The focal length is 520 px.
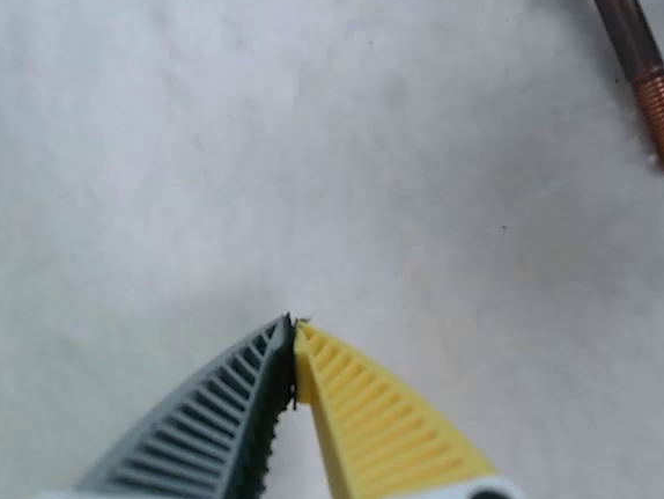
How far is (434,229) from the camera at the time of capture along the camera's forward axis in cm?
14.8

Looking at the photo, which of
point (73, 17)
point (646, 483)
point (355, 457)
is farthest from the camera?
point (73, 17)

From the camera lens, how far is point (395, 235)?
0.148m

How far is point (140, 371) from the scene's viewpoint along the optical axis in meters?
0.142

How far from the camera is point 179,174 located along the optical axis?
151 mm

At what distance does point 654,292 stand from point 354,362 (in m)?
0.093

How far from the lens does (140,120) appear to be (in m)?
0.154

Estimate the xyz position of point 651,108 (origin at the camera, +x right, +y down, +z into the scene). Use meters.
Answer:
(0.088, -0.039, 0.144)

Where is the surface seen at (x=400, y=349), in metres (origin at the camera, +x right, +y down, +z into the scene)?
(0.019, 0.027, 0.142)

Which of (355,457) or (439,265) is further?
(439,265)

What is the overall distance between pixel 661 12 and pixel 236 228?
143 mm

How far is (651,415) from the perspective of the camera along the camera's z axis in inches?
5.46

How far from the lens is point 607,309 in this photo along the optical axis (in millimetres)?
143

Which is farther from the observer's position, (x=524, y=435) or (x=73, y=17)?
(x=73, y=17)

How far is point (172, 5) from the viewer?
16.0 centimetres

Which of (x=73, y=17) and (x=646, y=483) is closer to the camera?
(x=646, y=483)

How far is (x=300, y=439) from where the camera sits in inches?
5.48

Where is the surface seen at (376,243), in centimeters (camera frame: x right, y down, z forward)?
(1.3, -0.2, 14.7)

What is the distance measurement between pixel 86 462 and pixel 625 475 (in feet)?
0.461

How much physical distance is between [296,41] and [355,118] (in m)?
0.031

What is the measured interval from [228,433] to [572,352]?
99mm

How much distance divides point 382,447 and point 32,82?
5.81 inches

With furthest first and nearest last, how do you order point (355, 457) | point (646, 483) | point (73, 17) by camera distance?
point (73, 17) → point (646, 483) → point (355, 457)
